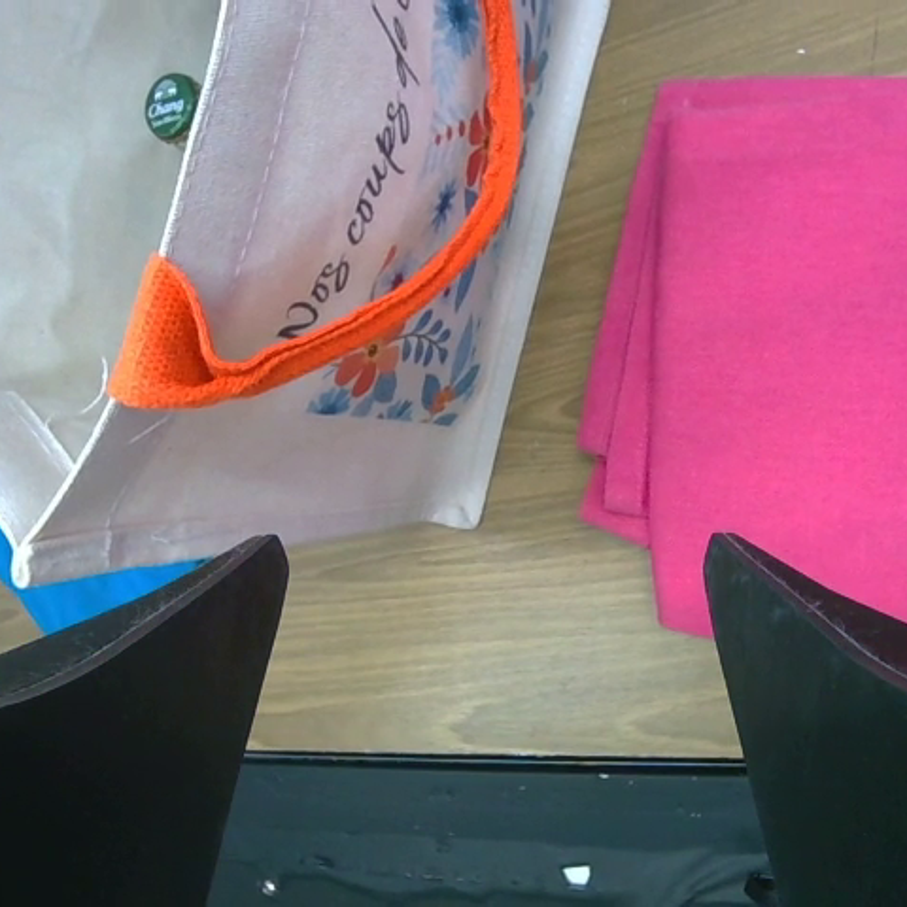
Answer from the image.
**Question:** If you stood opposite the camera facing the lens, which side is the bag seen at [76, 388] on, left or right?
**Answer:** right

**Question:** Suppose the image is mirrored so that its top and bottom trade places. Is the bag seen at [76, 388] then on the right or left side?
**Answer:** left

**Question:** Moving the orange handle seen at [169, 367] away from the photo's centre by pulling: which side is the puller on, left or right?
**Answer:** left

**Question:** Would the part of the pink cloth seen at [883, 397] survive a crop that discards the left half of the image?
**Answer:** yes

